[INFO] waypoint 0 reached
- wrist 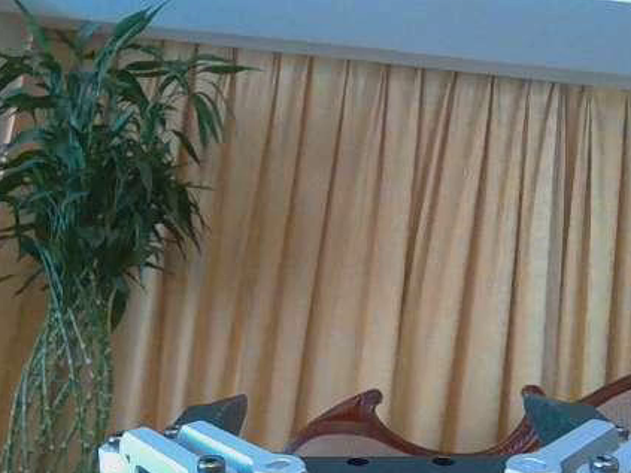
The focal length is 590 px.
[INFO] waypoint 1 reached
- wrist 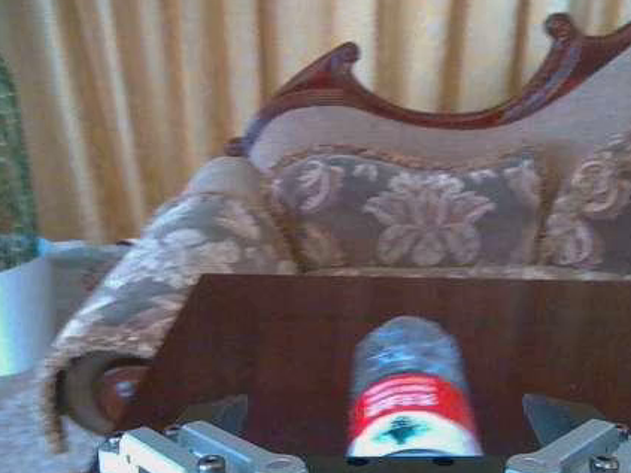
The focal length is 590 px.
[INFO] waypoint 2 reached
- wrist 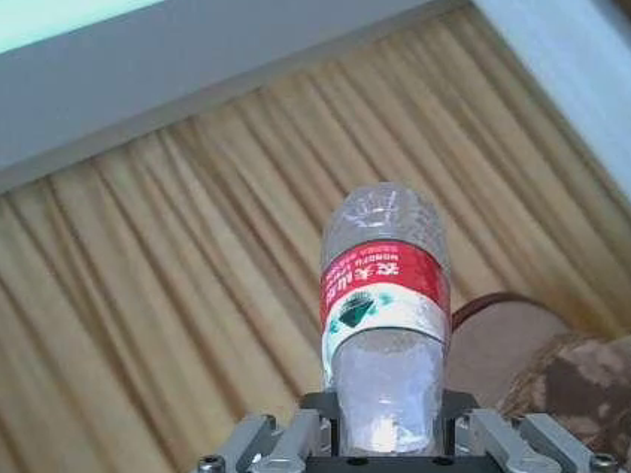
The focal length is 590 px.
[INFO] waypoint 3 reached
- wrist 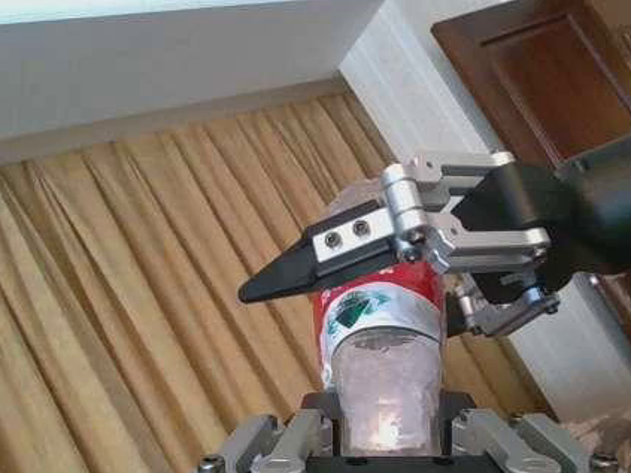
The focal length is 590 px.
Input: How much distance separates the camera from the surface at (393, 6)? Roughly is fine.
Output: Roughly 8 feet.
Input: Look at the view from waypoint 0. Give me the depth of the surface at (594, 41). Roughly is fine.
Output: Roughly 7 feet.
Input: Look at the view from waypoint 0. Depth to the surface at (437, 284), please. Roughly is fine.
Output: Roughly 9 feet.
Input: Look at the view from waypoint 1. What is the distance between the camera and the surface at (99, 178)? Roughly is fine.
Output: Roughly 8 feet.
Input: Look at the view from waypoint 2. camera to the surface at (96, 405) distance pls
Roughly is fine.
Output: Roughly 7 feet.
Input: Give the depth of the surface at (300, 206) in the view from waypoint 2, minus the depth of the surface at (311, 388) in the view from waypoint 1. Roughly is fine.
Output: 7 feet.
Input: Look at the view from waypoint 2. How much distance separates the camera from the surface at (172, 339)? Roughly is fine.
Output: Roughly 7 feet.
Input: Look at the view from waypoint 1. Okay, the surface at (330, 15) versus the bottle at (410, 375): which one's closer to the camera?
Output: The bottle at (410, 375).
